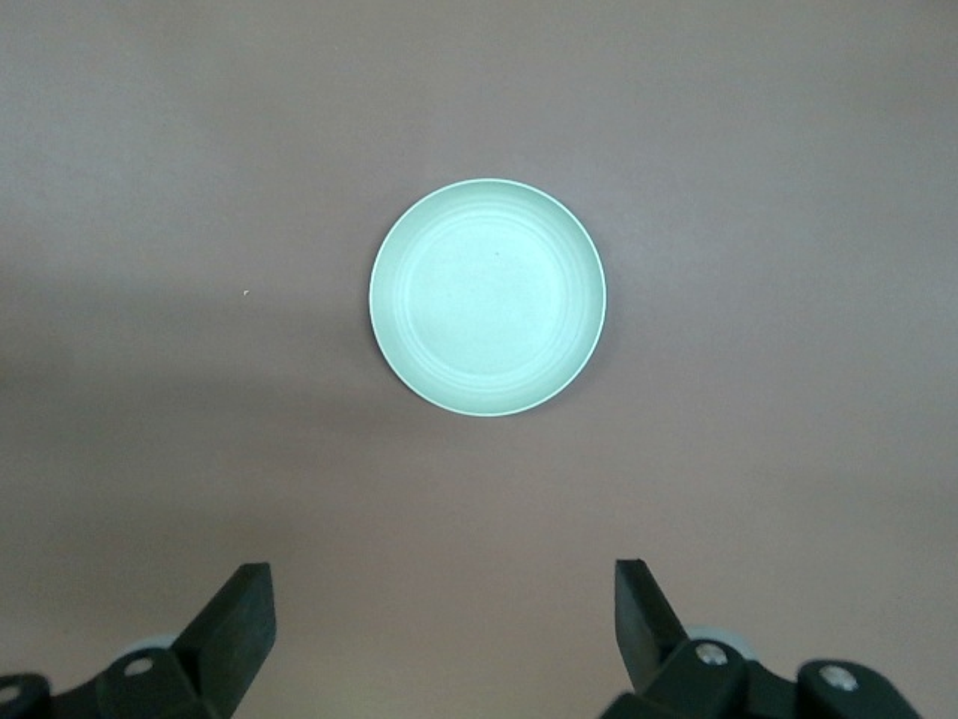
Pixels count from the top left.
**Test: the green plate near 487,288 width greater than 20 in? Reply YES or NO.**
NO

**What depth does the camera see the green plate near 487,288 at? Give it in inches. Tell me briefly.**
In this image, the depth of the green plate near 487,288 is roughly 22.3 in.

